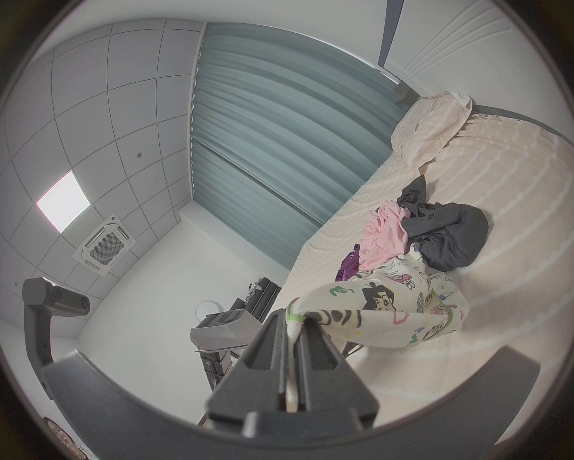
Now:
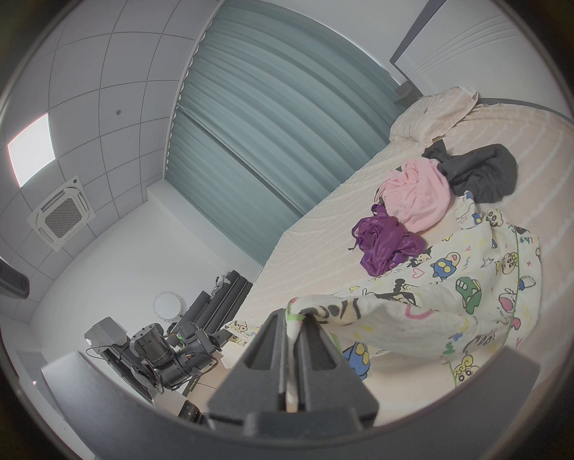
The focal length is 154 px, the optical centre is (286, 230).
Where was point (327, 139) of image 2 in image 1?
[332, 153]
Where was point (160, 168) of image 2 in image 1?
[188, 192]
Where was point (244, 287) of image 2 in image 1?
[275, 292]
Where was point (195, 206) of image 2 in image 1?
[224, 222]
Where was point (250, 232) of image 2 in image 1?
[276, 242]
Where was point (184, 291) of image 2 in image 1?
[221, 298]
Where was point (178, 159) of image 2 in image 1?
[202, 183]
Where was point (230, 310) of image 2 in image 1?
[262, 314]
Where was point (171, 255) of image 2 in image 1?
[207, 268]
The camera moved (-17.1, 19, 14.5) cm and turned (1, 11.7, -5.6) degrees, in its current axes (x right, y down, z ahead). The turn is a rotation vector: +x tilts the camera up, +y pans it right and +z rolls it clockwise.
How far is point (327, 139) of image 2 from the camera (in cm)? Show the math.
Match in image 1: (332, 153)
Lens distortion: too large to triangulate
Depth by eye ≈ 138.0 cm
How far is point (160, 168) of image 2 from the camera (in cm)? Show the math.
Match in image 1: (188, 192)
Lens distortion: too large to triangulate
Depth by eye ≈ 240.3 cm
